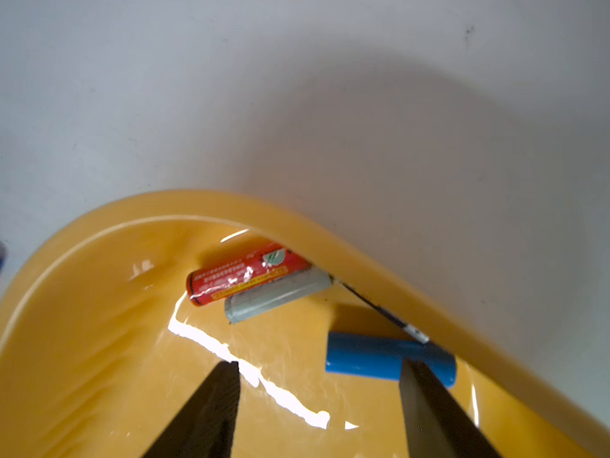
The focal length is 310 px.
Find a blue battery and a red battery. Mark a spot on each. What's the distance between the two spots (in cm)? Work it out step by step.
Blue battery: pixel (362, 354), depth ≈ 11.6 cm
Red battery: pixel (246, 274), depth ≈ 11.6 cm
Offset across the image ≈ 5.3 cm
Depth offset = 11.6 - 11.6 = 0.0 cm
Distance = √(offset across the image² + depth offset²) = √(5.3² + 0.0²) = 5.3 cm
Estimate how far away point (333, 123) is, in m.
0.117
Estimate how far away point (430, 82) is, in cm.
11.4
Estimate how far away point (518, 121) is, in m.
0.113
